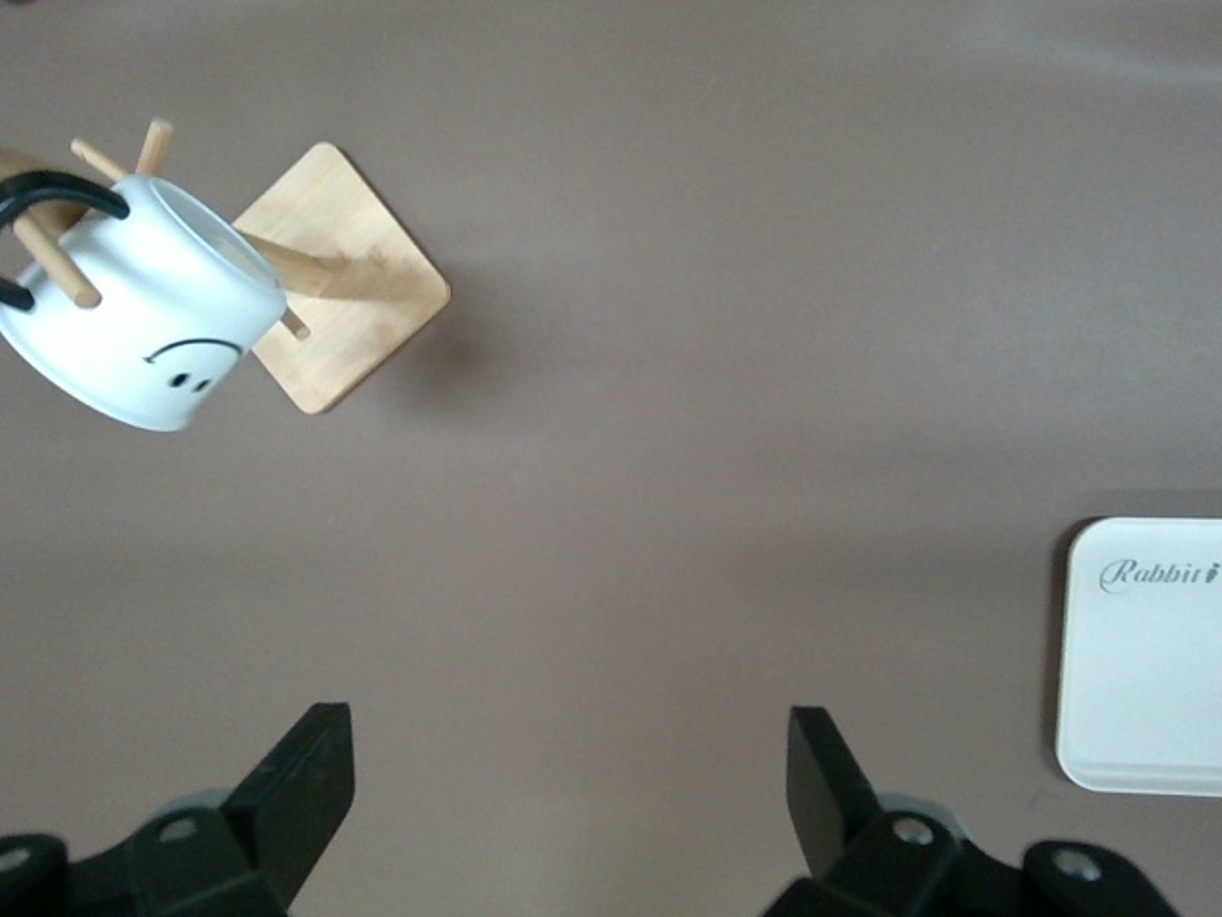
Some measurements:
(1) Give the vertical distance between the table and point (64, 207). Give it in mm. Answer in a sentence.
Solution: Measured up from the table, point (64, 207) is at 300 millimeters.
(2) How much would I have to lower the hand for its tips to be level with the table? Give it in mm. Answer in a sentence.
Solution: To bring its tips level with the table, the hand must descend 438 millimeters.
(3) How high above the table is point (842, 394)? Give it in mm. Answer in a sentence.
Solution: Measured up from the table, point (842, 394) is at 0 millimeters.
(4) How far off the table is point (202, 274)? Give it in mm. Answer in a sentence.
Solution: Measured up from the table, point (202, 274) is at 292 millimeters.
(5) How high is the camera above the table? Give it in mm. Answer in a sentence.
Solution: The camera is 594 millimeters above the table.
